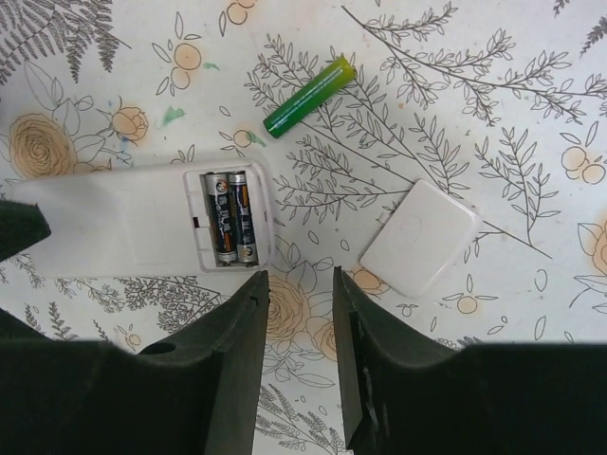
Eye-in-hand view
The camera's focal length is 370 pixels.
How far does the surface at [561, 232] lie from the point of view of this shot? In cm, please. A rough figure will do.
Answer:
16 centimetres
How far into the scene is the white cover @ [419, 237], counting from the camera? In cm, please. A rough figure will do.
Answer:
17 centimetres
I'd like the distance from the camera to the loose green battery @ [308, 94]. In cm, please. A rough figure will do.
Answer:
15 centimetres
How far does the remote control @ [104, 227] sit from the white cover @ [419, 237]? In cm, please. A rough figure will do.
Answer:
15 centimetres
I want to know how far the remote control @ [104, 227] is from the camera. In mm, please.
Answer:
180 millimetres
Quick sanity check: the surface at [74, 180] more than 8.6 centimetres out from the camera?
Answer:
yes
